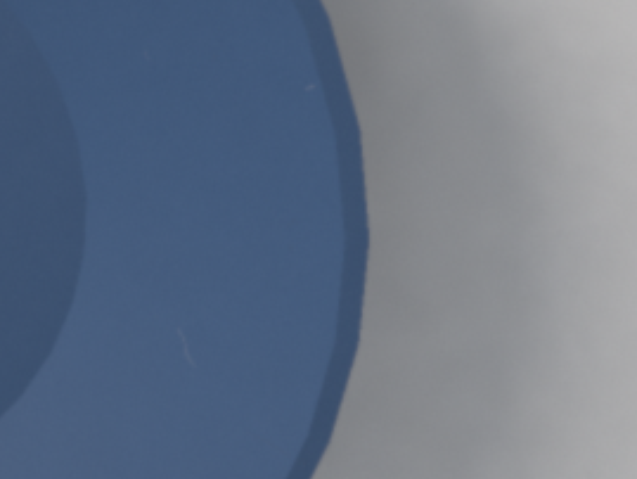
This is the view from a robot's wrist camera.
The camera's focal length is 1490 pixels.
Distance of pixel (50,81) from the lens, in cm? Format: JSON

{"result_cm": 18.8}

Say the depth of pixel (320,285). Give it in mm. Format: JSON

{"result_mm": 184}

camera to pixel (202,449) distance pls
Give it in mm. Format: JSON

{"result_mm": 196}

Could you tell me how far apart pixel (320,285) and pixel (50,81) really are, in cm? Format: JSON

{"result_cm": 4.3}

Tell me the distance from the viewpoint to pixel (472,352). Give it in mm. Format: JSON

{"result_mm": 213}

